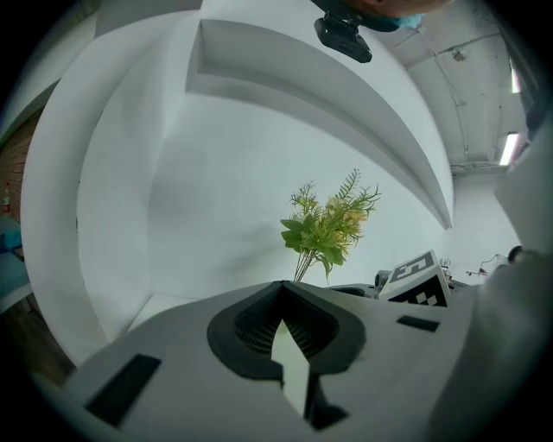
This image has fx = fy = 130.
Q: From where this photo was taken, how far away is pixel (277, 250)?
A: Pixel (277, 250) is at a depth of 36.3cm.
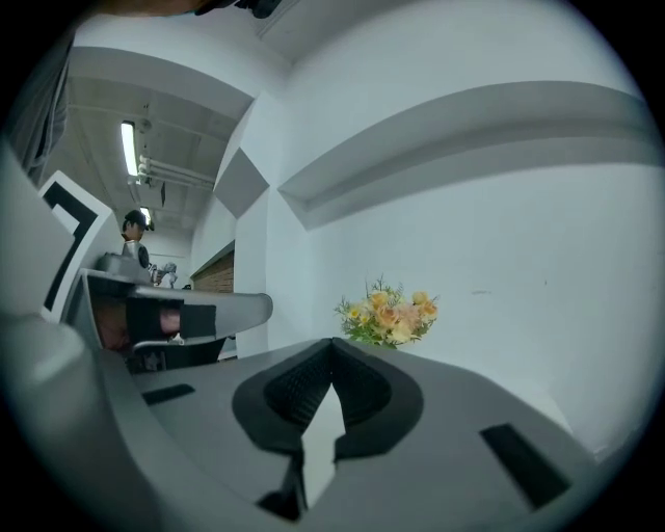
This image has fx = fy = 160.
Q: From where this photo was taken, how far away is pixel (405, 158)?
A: Pixel (405, 158) is at a depth of 42.4cm.
